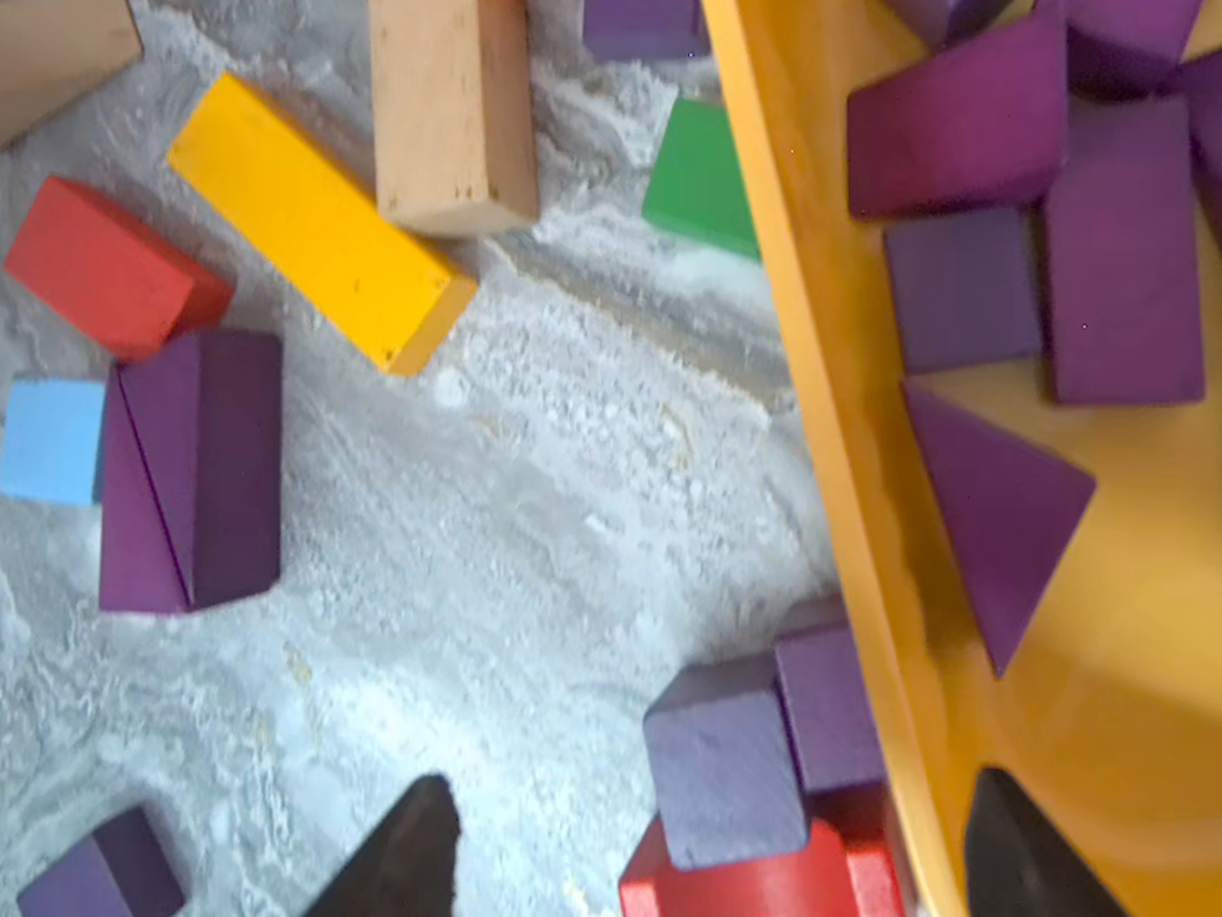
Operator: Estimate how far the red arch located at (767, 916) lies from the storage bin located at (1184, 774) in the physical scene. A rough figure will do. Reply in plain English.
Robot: Measured in 3D, the distance from the storage bin to the red arch is 4 in.
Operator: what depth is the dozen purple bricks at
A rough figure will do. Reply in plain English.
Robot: From the lens, the dozen purple bricks are about 7 in away.
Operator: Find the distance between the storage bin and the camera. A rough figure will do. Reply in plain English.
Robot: From where the picture was taken, the storage bin is about 7 in away.
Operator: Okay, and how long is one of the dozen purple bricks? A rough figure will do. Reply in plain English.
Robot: In real life, one of the dozen purple bricks is about 2 in long.
